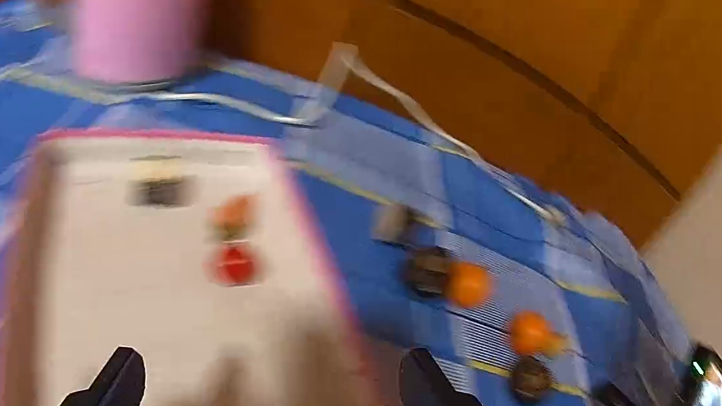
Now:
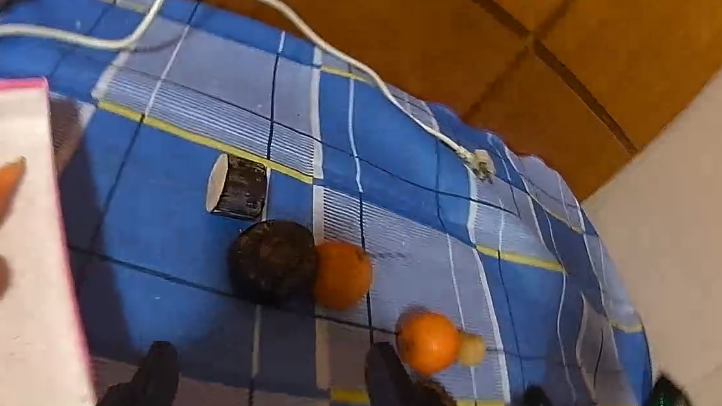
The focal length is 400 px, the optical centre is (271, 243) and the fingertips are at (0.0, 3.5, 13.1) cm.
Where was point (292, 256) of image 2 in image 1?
[440, 268]
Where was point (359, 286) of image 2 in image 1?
[481, 295]
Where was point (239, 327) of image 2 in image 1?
[403, 314]
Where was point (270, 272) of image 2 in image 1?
[424, 282]
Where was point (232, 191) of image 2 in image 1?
[402, 228]
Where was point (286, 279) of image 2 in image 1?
[434, 287]
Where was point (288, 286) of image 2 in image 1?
[435, 292]
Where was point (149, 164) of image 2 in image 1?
[327, 205]
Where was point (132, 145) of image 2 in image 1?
[313, 191]
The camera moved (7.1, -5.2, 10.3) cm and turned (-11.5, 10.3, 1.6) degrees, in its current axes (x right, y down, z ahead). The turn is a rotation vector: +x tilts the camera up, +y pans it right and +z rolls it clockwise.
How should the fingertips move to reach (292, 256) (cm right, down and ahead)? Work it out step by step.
Same point in image 1: (440, 268)
Lens distortion: small
Without the rotation = (440, 268) rotated by (11.5, -10.3, -1.6) degrees = (361, 184)
Shift in y = 184 - 256 = -72 px
Pixels from centre = 184 - 243 = -59 px
Depth = (focal length · move down - pixels from centre · move ahead) / shift = (400 · (-5.2) - (-59) · 10.3) / (-72) = (-2080 - (-607.7)) / (-72) = -1472.3 / (-72) = 20.4 cm
Right of the camera = (x - centre x) · depth / focal length = (292 - 271) · 20.4 / 400 = 1.1 cm
Down from the camera = (y - centre y) · depth / focal length = (256 - 243) · 20.4 / 400 = 0.7 cm
From the fingertips = (right, down, depth) - fingertips = (1.1, 0.7, 20.4) - (0.0, 3.5, 13.1) = (1.1, -2.8, 7.3) cm
Between the fingers? no
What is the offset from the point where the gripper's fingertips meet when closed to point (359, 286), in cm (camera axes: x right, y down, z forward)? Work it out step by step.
Same point in image 1: (481, 295)
Lens distortion: large, but it has little effect on this depth
Without the rotation = (481, 295) rotated by (11.5, -10.3, -1.6) degrees = (396, 209)
Shift in y = 209 - 286 = -77 px
Pixels from centre = 209 - 243 = -34 px
Depth = (focal length · move down - pixels from centre · move ahead) / shift = (400 · (-5.2) - (-34) · 10.3) / (-77) = (-2080 - (-350.2)) / (-77) = -1729.8 / (-77) = 22.5 cm
Right of the camera ≈ 5.1 cm
Down from the camera ≈ 2.5 cm
From the fingertips = (right, down, depth) - fingertips = (5.1, 2.5, 22.5) - (0.0, 3.5, 13.1) = (5.1, -1.0, 9.4) cm
Between the fingers? no
